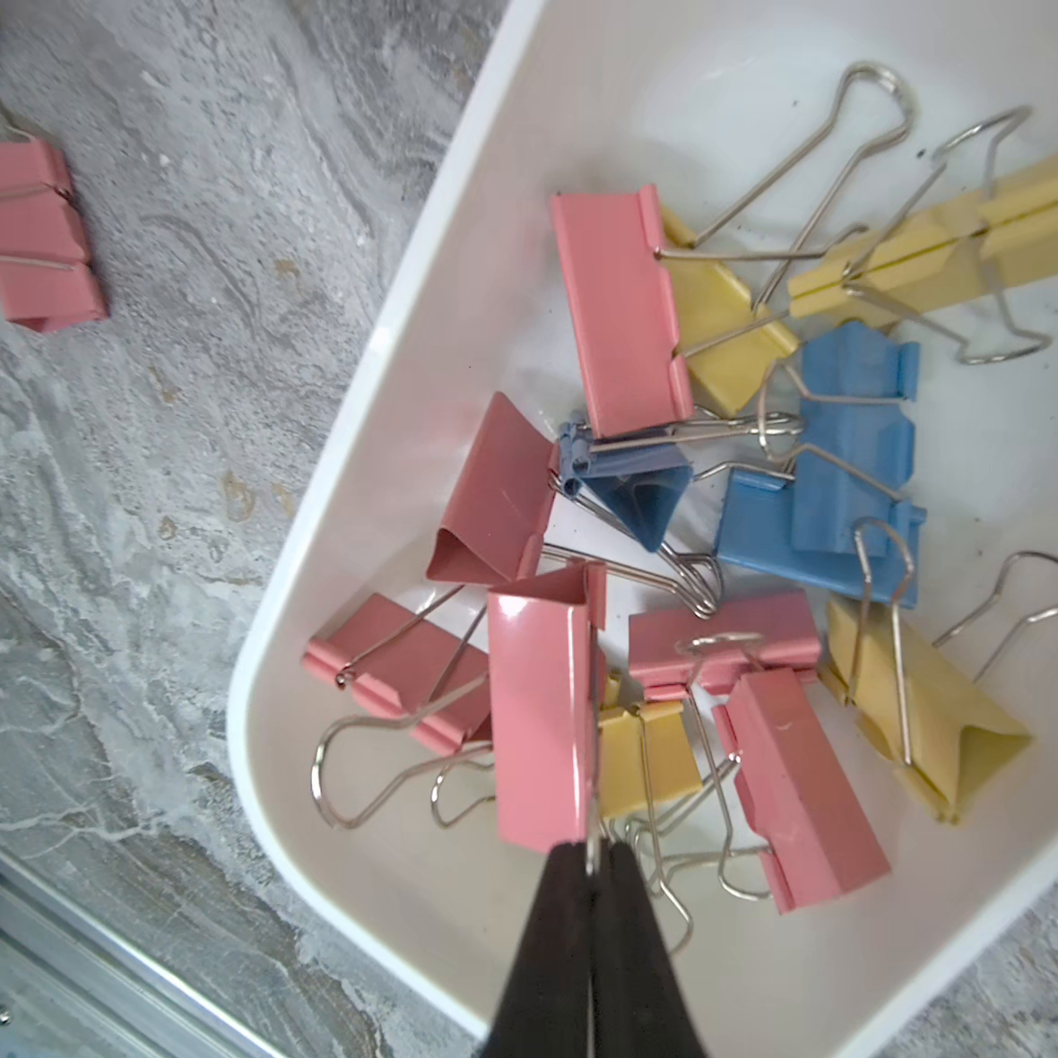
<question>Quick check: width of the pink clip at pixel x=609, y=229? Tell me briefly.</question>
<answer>Around 2.4 cm across.</answer>
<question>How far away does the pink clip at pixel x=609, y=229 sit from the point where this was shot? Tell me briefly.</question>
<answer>Somewhere near 13.2 cm.</answer>
